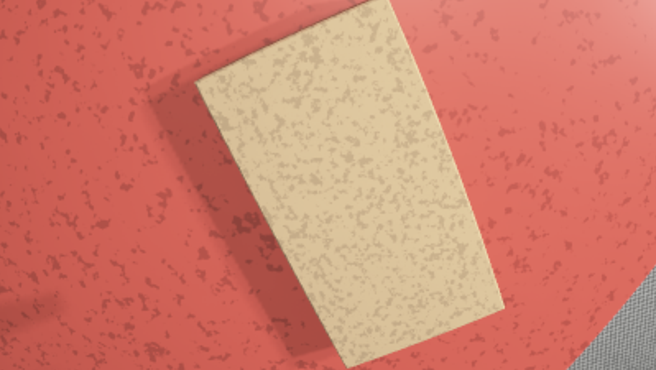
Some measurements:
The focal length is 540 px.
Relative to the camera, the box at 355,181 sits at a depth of 8.5 inches.
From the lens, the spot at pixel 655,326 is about 45.9 inches away.
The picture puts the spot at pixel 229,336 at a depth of 10.5 inches.
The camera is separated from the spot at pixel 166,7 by 8.4 inches.
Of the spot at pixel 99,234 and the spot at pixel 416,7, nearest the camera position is the spot at pixel 416,7.
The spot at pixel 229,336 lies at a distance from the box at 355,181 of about 4.5 inches.
